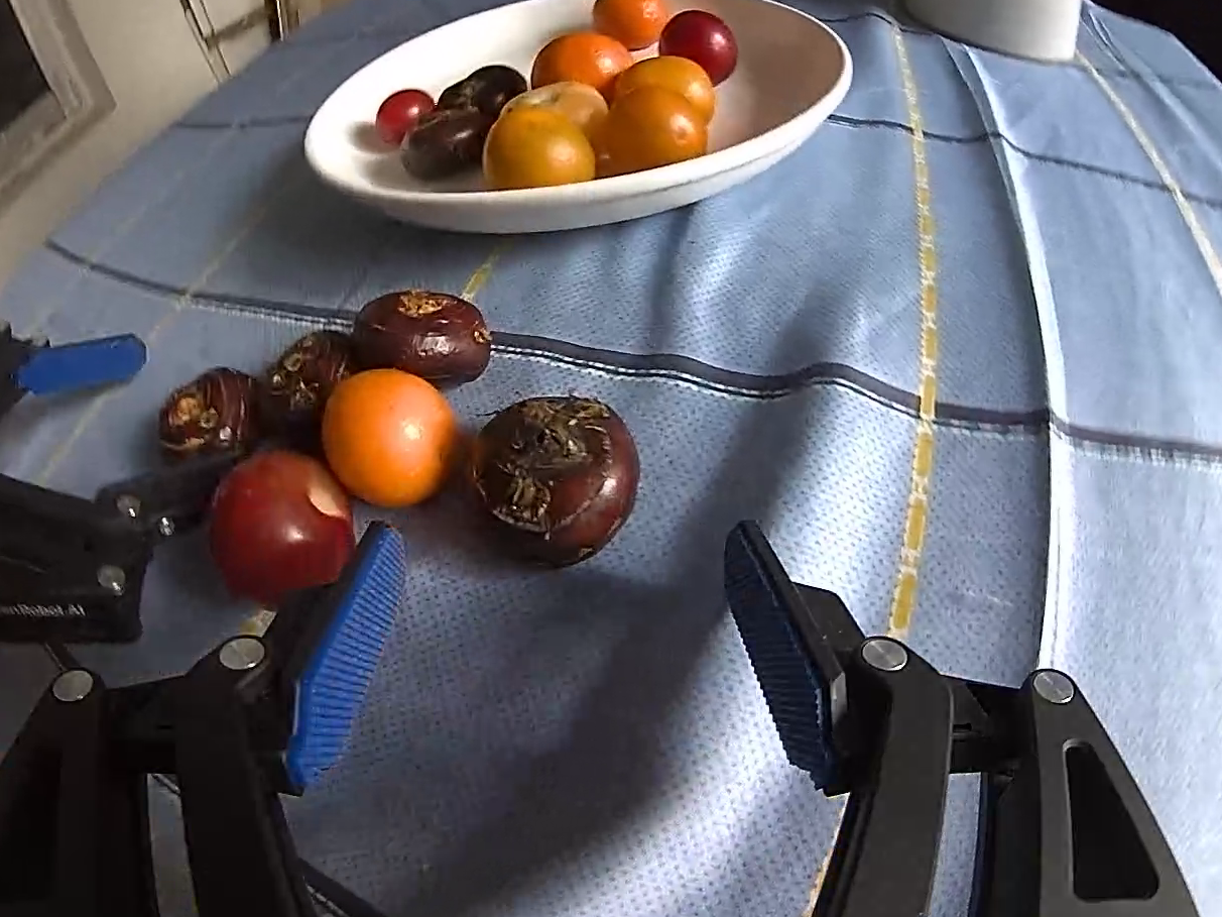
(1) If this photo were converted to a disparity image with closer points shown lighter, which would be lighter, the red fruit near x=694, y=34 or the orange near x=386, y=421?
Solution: The orange
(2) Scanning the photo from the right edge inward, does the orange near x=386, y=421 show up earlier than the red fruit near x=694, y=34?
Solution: No
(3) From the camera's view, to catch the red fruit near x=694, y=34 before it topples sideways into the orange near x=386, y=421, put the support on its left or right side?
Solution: Left
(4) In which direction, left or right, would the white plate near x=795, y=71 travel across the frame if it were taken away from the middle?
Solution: Right
